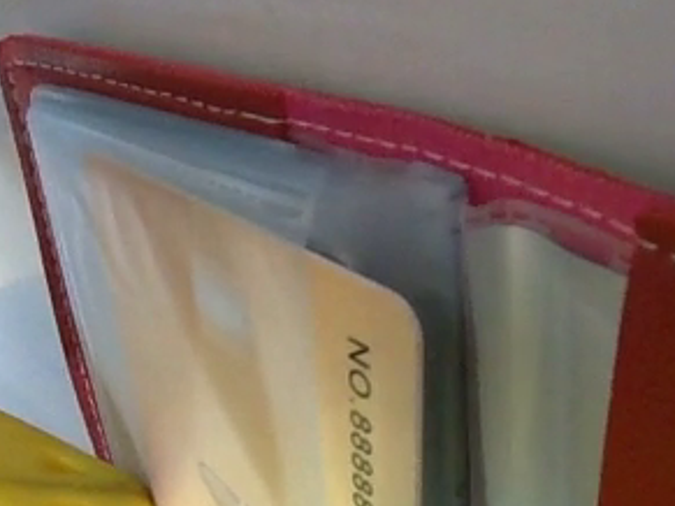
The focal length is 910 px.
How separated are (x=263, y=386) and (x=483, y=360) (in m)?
0.03

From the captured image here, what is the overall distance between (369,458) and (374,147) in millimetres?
27

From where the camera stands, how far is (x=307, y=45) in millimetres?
92

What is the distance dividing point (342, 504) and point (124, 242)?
0.138 feet

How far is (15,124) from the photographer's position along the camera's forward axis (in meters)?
0.14

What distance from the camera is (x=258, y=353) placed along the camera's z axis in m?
0.09

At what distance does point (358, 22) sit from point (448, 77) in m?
0.01

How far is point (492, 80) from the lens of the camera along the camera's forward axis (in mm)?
76

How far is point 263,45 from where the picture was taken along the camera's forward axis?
9.7 centimetres

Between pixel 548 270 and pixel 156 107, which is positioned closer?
pixel 548 270

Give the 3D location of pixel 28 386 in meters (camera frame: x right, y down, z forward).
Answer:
(-0.064, 0.028, 0.189)

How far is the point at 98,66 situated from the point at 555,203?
0.07 meters

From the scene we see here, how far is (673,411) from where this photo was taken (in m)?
0.06

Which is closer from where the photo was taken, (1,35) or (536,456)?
(536,456)

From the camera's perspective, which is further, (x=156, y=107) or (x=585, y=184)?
(x=156, y=107)

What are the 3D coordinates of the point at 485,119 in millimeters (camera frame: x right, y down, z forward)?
(13, -11, 78)

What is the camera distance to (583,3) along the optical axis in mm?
68

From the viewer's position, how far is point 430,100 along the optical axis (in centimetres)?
8.2

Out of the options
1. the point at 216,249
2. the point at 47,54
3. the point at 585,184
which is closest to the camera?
the point at 585,184

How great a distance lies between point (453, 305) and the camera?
0.07 meters

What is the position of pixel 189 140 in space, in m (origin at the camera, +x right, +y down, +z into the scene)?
(-0.015, -0.011, 0.094)

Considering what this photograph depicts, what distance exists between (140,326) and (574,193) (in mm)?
64

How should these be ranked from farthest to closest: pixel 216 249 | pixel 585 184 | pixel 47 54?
pixel 47 54, pixel 216 249, pixel 585 184
